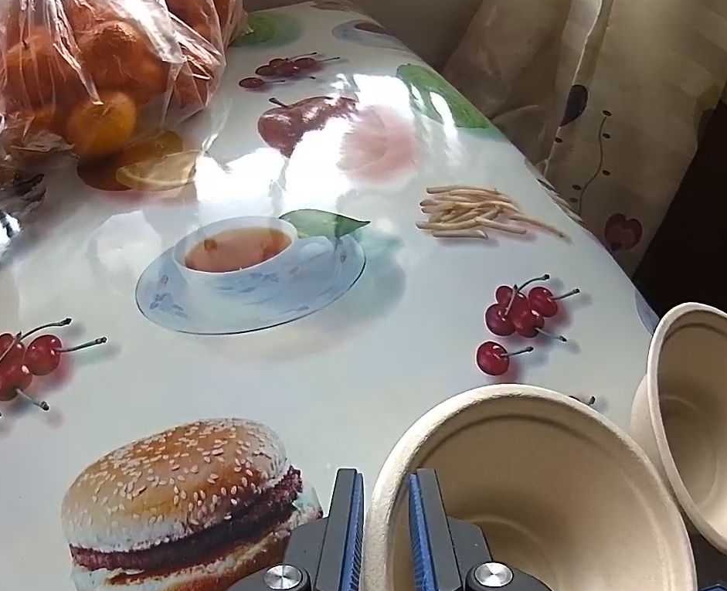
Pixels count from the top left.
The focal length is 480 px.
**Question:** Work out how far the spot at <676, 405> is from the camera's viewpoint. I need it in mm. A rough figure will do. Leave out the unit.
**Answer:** 217

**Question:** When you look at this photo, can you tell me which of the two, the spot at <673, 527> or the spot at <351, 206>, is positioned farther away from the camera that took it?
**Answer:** spot at <351, 206>

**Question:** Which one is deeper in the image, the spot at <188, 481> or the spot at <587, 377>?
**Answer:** spot at <587, 377>

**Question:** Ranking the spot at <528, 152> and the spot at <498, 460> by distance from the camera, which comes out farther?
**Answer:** spot at <528, 152>

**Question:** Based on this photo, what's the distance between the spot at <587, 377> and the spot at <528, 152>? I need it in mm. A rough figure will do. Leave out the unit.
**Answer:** 443

